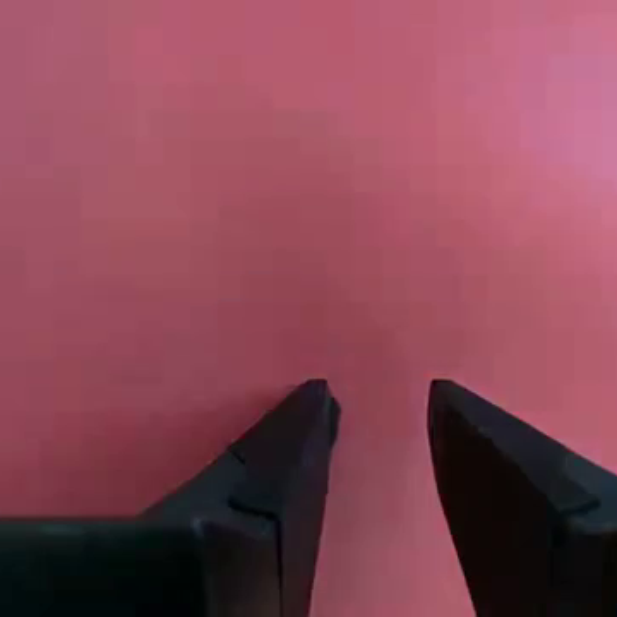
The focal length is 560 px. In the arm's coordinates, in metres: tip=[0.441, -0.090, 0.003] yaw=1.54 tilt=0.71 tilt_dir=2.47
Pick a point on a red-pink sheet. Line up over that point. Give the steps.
Red-pink sheet: pixel (149, 206)
Going straight down, the gripper lands at: (382, 411)
Gap right in the picture ≈ -0.047 m
Gap up in the picture ≈ 0.035 m
Picture right, in the arm's axes = (cos(yaw), sin(yaw)) = (cos(1.54), sin(1.54)) = (0.031, 1.000)
Picture up, in the arm's axes = (-sin(yaw), cos(yaw)) = (-1.000, 0.031)
Move = gap right × picture right + gap up × picture up = -0.047 × (0.031, 1.000) + 0.035 × (-1.000, 0.031) = (-0.036, -0.046) m
Goal = tip + move = (0.441, -0.090) + (-0.036, -0.046) = (0.405, -0.136) m
Length of the move = √((-0.036)² + (-0.046)²) = 0.058 m
Lined up to begin with (within 0.02 m)? 0.058 ≥ 0.02, so no
